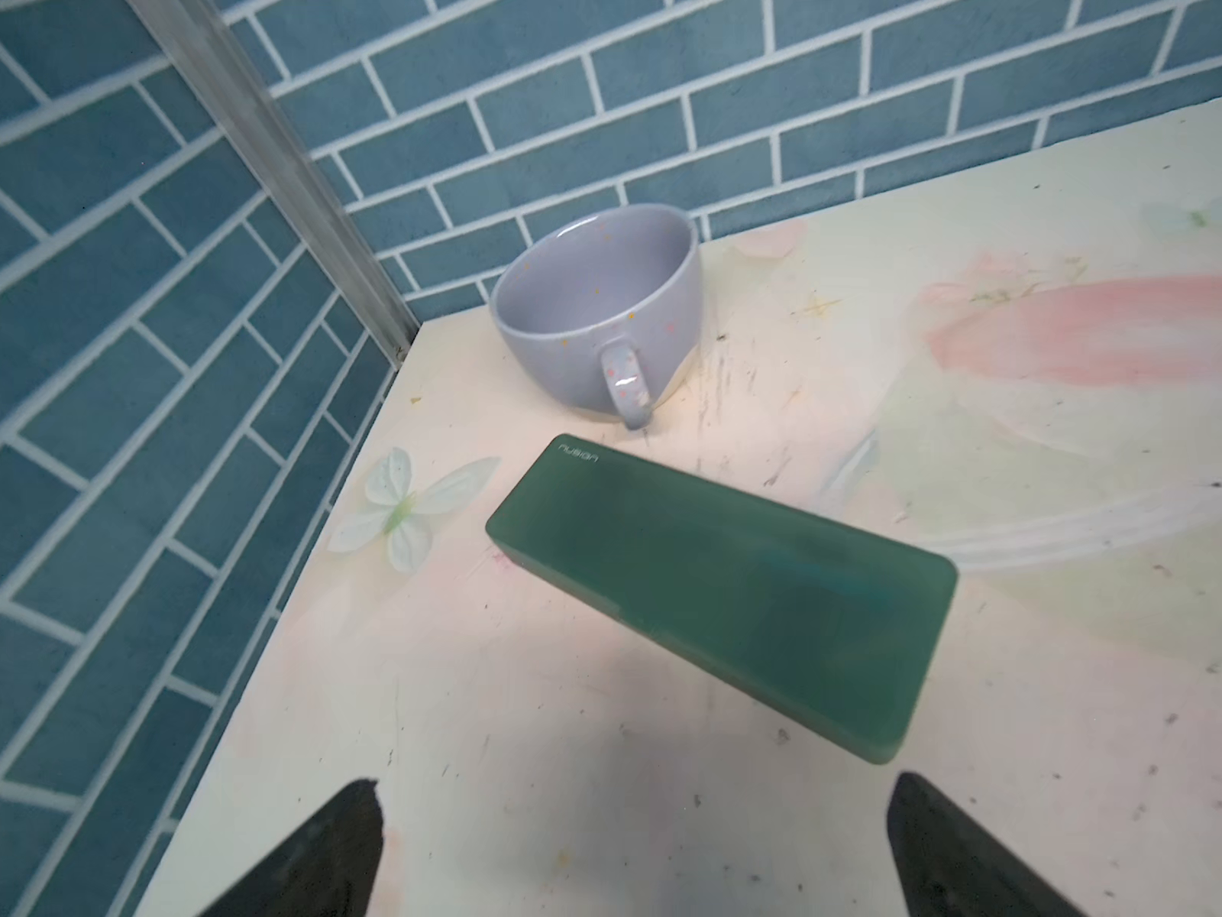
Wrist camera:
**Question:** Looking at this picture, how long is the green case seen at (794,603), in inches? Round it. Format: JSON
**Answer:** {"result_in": 8}

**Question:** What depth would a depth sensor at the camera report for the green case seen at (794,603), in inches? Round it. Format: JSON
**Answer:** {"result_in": 8}

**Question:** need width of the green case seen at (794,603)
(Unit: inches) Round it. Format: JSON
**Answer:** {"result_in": 3}

